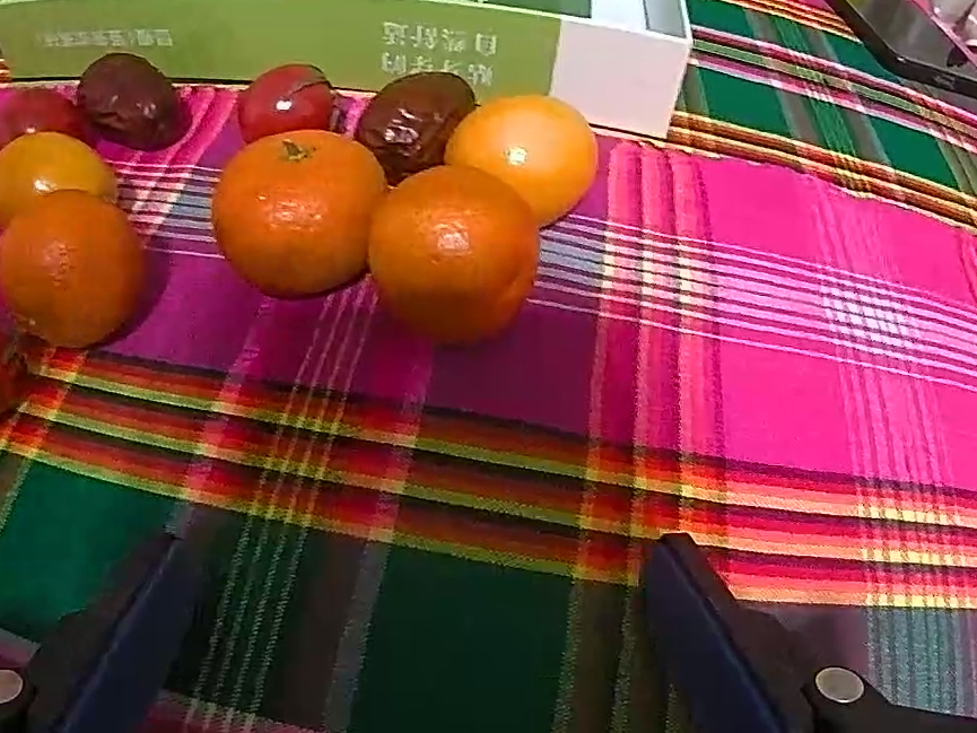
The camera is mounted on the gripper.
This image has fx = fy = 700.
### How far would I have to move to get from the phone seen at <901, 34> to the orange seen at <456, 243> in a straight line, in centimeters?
About 30.5 centimeters

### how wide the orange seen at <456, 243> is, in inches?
About 1.3 inches

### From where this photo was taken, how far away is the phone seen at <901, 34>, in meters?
About 0.256 meters

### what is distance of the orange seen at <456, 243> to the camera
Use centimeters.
About 12.9 centimeters

